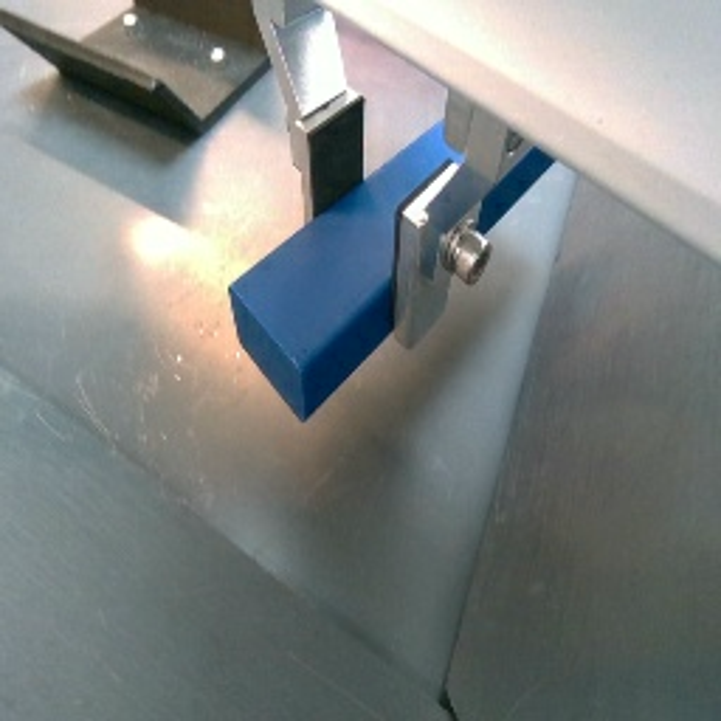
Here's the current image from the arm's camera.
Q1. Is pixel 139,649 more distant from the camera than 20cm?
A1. no

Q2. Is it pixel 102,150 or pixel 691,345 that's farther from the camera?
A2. pixel 102,150

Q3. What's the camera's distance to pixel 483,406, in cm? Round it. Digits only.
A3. 18

